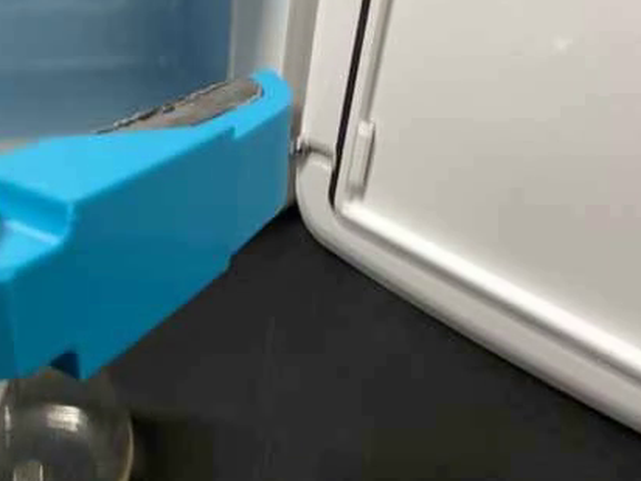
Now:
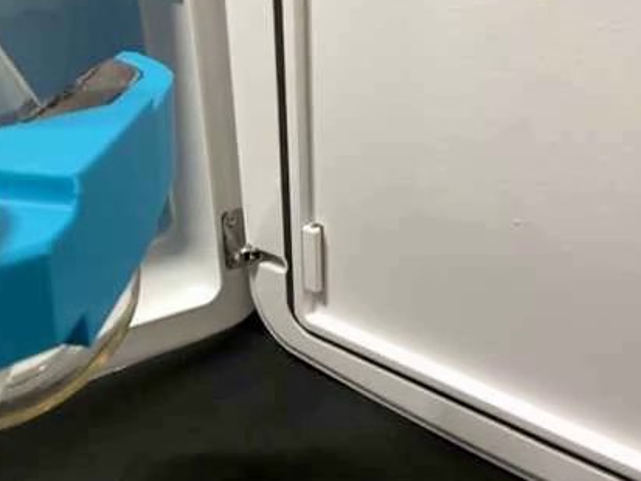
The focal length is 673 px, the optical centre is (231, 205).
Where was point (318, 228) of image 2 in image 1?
[372, 126]
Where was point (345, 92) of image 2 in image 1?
[423, 11]
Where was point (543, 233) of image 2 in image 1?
[571, 150]
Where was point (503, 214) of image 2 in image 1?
[540, 132]
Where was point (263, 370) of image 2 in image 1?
[294, 252]
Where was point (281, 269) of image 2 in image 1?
[329, 164]
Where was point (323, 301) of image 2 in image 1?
[361, 195]
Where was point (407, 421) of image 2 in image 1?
[415, 305]
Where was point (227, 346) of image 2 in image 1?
[264, 230]
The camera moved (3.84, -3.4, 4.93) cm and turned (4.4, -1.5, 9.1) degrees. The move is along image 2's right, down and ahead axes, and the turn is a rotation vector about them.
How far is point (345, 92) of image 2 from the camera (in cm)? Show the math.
Same point in image 1: (423, 11)
Lens distortion: small
With the camera's turn undone = (423, 11) rotated by (-4.4, 1.5, -9.1) degrees = (409, 36)
Disparity in x = 409 - 345 = 64 px
Pixels from centre = 409 - 231 = 178 px
Depth = (focal length × move right - pixels from centre × move ahead) / disparity = (673 × 3.84 - 178 × 4.93) / 64 = (2584.32 - 877.54) / 64 = 1706.78 / 64 = 26.7 cm
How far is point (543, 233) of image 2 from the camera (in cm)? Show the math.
Same point in image 1: (571, 150)
Lens distortion: small
With the camera's turn undone = (571, 150) rotated by (-4.4, 1.5, -9.1) degrees = (582, 146)
Disparity in y = 146 - 233 = -87 px
Pixels from centre = 146 - 205 = -59 px
Depth = (focal length × move down - pixels from centre × move ahead) / disparity = (673 × (-3.4) - (-59) × 4.93) / (-87) = (-2288.2 - (-290.87)) / (-87) = -1997.33 / (-87) = 23.0 cm
